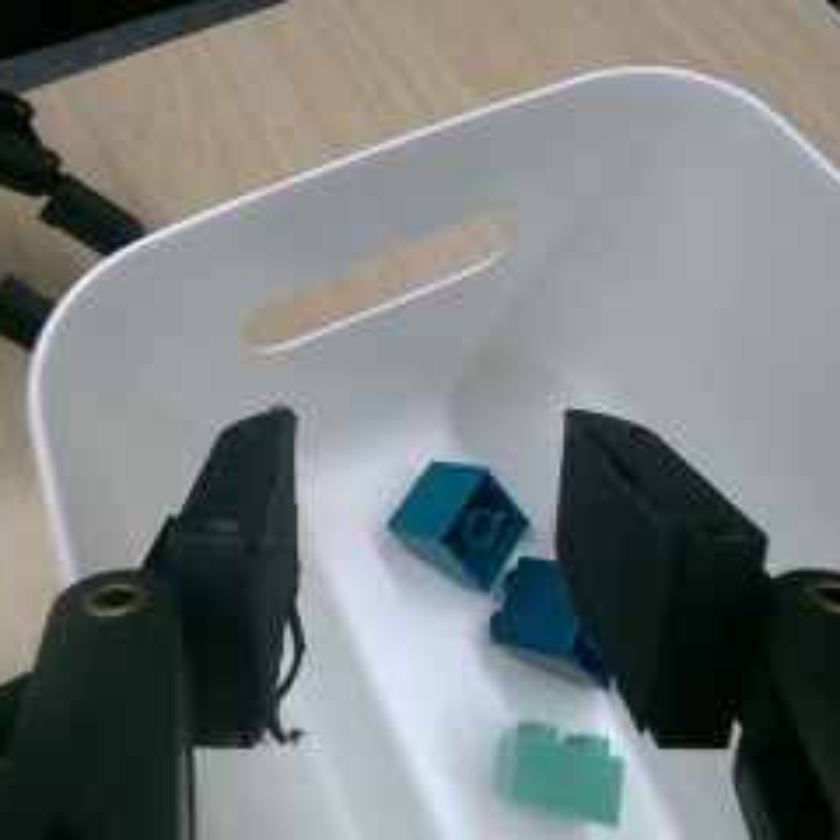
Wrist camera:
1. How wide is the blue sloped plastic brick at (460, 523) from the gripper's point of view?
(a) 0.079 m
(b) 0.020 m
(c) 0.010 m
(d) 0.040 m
d
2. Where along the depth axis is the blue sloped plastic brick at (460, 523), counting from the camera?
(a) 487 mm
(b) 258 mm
b
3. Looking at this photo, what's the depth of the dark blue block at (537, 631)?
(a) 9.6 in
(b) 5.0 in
a
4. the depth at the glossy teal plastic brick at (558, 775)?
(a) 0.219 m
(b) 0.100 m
a
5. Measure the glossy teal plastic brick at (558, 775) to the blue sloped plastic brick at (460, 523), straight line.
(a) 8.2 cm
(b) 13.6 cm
a
